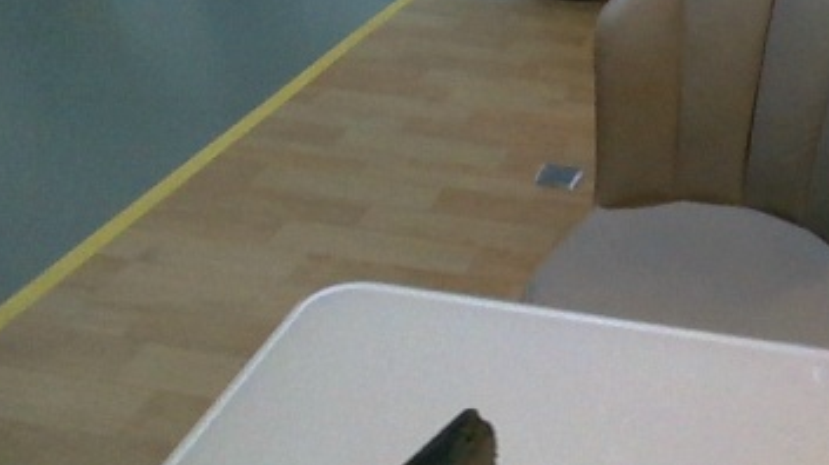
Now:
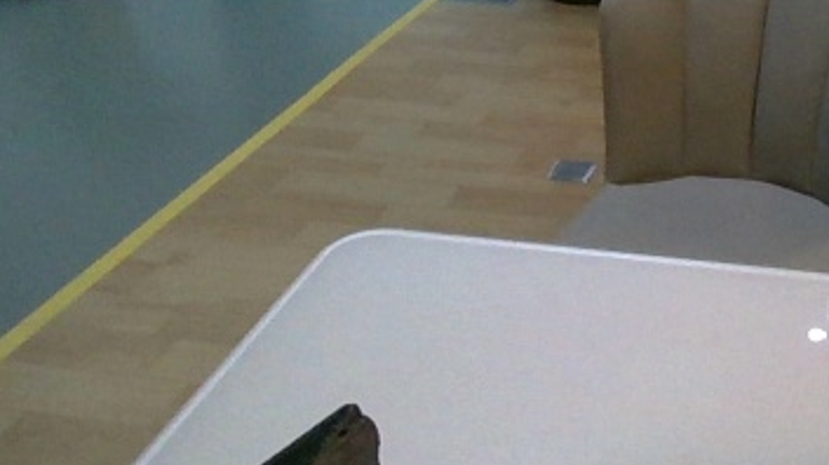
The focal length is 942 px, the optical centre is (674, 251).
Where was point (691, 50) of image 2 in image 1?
[687, 73]
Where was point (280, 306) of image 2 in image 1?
[249, 372]
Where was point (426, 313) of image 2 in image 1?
[404, 385]
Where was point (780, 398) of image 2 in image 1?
out of view
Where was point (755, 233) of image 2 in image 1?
[746, 267]
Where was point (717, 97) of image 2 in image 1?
[712, 122]
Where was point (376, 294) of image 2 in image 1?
[352, 361]
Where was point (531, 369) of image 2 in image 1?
[515, 456]
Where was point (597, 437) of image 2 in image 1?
out of view
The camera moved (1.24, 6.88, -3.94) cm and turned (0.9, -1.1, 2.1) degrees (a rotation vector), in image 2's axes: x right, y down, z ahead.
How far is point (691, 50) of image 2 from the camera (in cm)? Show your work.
Match in image 1: (687, 73)
Lens distortion: small
Corrected for the turn = (687, 73) rotated by (-0.9, 1.1, -2.1) degrees = (699, 88)
Shift in y = 88 - 50 = 38 px
Pixels from centre = 88 - 251 = -163 px
Depth = (focal length * move down - pixels from centre * move ahead) / shift = (942 * 6.88 - (-163) * (-3.94)) / 38 = (6480.96 - 642.22) / 38 = 5838.74 / 38 = 153.7 cm
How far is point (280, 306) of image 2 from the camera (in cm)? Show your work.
Match in image 1: (249, 372)
Lens distortion: small
Corrected for the turn = (249, 372) rotated by (-0.9, 1.1, -2.1) degrees = (275, 401)
Shift in y = 401 - 306 = 95 px
Pixels from centre = 401 - 251 = 150 px
Depth = (focal length * move down - pixels from centre * move ahead) / shift = (942 * 6.88 - 150 * (-3.94)) / 95 = (6480.96 - (-591)) / 95 = 7071.96 / 95 = 74.4 cm
